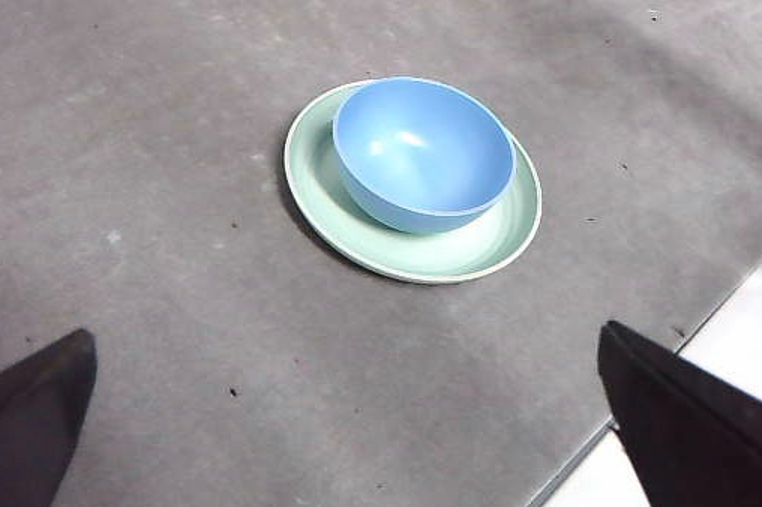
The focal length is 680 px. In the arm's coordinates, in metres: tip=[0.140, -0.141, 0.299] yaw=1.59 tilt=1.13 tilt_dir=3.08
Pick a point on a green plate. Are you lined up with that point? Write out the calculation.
Green plate: at (474, 251)
Where the gripper would land, going straight down: below the image
Error right in the image: about 0.134 m
Error up in the image: about 0.245 m
Image right, in the arm's axes = (cos(yaw), sin(yaw)) = (cos(1.59), sin(1.59)) = (-0.019, 1.000)
Image up, in the arm's axes = (-sin(yaw), cos(yaw)) = (-1.000, -0.019)
Move = error right * image right + error up * image up = 0.134 * (-0.019, 1.000) + 0.245 * (-1.000, -0.019) = (-0.248, 0.129) m
Target = tip + move = (0.140, -0.141) + (-0.248, 0.129) = (-0.108, -0.012) m
Distance to move = sqrt((-0.248)^2 + 0.129^2) = 0.280 m
Lined up (within 0.02 m)? 0.280 >= 0.02, so no
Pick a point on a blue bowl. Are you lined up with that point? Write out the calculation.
Blue bowl: at (426, 158)
Where the gripper would land, going straight down: below the image
Error right in the image: about 0.101 m
Error up in the image: about 0.325 m
Image right, in the arm's axes = (cos(yaw), sin(yaw)) = (cos(1.59), sin(1.59)) = (-0.019, 1.000)
Image up, in the arm's axes = (-sin(yaw), cos(yaw)) = (-1.000, -0.019)
Move = error right * image right + error up * image up = 0.101 * (-0.019, 1.000) + 0.325 * (-1.000, -0.019) = (-0.327, 0.095) m
Target = tip + move = (0.140, -0.141) + (-0.327, 0.095) = (-0.187, -0.046) m
Distance to move = sqrt((-0.327)^2 + 0.095^2) = 0.341 m
Lined up (within 0.02 m)? 0.341 >= 0.02, so no
